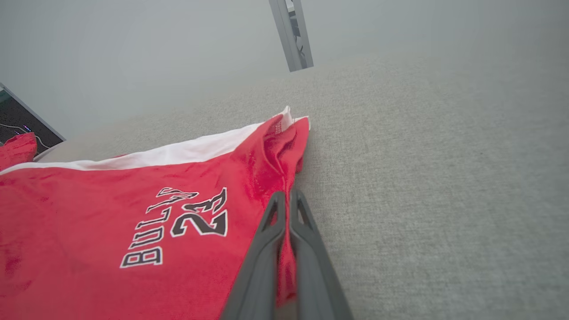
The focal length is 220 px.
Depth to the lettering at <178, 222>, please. 13.0 cm
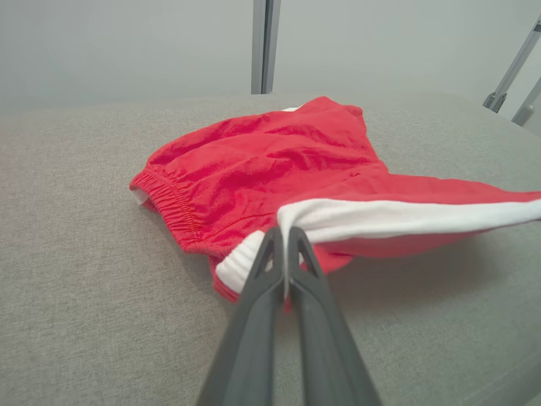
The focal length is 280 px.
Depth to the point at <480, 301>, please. 21.5 cm
